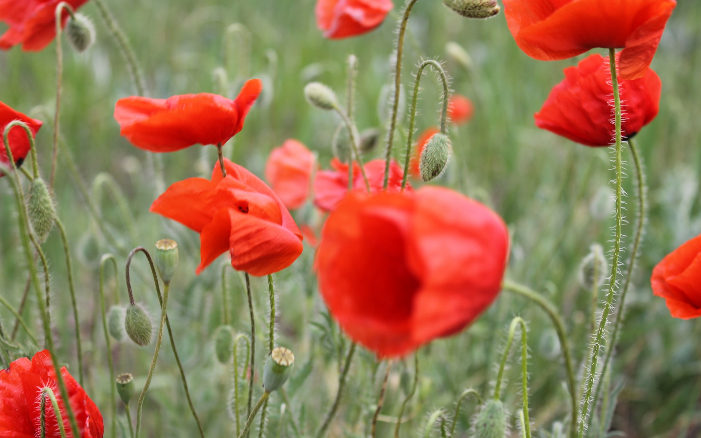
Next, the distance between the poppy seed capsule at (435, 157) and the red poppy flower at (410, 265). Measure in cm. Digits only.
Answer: 10.6
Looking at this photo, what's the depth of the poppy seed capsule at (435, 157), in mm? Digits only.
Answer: 349
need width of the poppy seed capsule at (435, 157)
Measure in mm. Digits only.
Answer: 11
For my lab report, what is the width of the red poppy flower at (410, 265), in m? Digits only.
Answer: 0.055
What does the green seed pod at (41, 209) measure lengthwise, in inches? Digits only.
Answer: 0.9
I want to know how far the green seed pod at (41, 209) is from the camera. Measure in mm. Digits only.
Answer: 341
